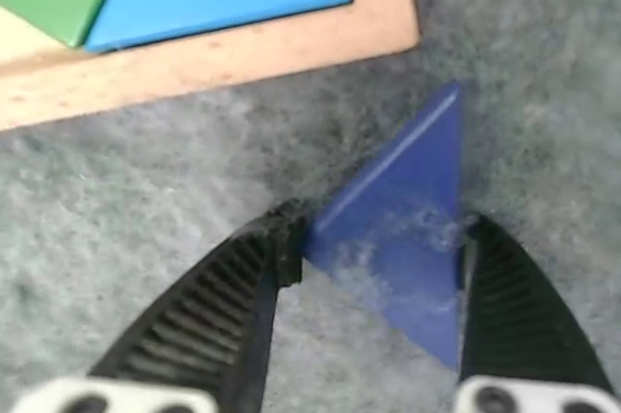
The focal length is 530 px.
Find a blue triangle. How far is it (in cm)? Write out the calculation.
Location: (386, 238)
Edges: (313, 225), (458, 226)
Size in pixels = √((458 − 313)² + (226 − 225)²) = 145 px
True size ≈ 3.1 cm
Distance = focal length × true size / size in pixels = 530 × 3.1 / 145 = 11.3 cm
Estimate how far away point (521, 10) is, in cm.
9.9
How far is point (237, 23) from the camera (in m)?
0.097
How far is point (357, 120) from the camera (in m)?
0.112
